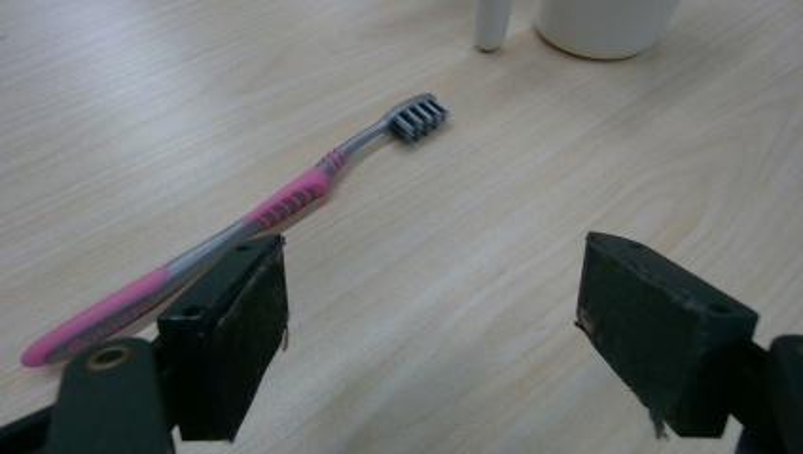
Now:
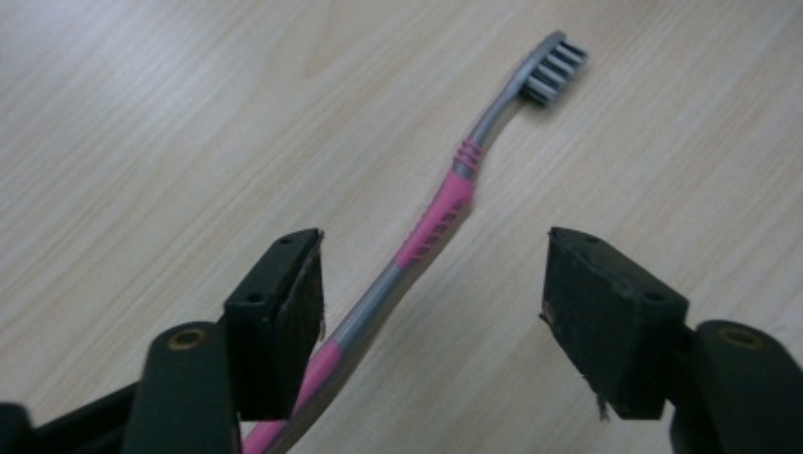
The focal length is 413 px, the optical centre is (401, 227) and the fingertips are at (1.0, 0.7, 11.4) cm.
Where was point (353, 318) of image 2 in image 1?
[191, 253]
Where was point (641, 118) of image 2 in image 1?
[478, 164]
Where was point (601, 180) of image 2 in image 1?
[435, 199]
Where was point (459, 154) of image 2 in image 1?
[327, 156]
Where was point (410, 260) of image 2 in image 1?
[256, 219]
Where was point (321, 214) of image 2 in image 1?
[204, 186]
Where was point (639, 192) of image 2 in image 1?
[461, 212]
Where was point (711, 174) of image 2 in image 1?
[518, 210]
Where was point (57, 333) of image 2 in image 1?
out of view
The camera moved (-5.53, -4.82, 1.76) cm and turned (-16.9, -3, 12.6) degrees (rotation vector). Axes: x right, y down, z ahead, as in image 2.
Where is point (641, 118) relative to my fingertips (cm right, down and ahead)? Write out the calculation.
Same point in image 1: (478, 164)
Lens distortion: small
Corrected for the turn = (478, 164) rotated by (16.9, 3, -12.6) degrees = (478, 8)
Disparity in x = 478 - 641 = -163 px
Pixels from centre = 478 - 401 = 77 px
Depth = (focal length · move right - pixels from centre · move ahead) / disparity = (413 · (-5.53) - 77 · 1.76) / (-163) = (-2283.89 - 135.52) / (-163) = -2419.41 / (-163) = 14.8 cm
Right of the camera = (x - centre x) · depth / focal length = (641 - 401) · 14.8 / 413 = 8.6 cm
Down from the camera = (y - centre y) · depth / focal length = (118 - 227) · 14.8 / 413 = -3.9 cm
From the fingertips = (right, down, depth) - fingertips = (8.6, -3.9, 14.8) - (1.0, 0.7, 11.4) = (7.6, -4.6, 3.4) cm
Would closing now pinch that exact spot? no
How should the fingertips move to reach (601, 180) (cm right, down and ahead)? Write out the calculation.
Same point in image 1: (435, 199)
Lens distortion: small
Corrected for the turn = (435, 199) rotated by (16.9, 3, -12.6) degrees = (438, 61)
Disparity in x = 438 - 601 = -163 px
Pixels from centre = 438 - 401 = 37 px
Depth = (focal length · move right - pixels from centre · move ahead) / disparity = (413 · (-5.53) - 37 · 1.76) / (-163) = (-2283.89 - 65.12) / (-163) = -2349.01 / (-163) = 14.4 cm
Right of the camera = (x - centre x) · depth / focal length = (601 - 401) · 14.4 / 413 = 7.0 cm
Down from the camera = (y - centre y) · depth / focal length = (180 - 227) · 14.4 / 413 = -1.6 cm
From the fingertips = (right, down, depth) - fingertips = (7.0, -1.6, 14.4) - (1.0, 0.7, 11.4) = (6.0, -2.3, 3.0) cm
Would closing now pinch that exact spot? no
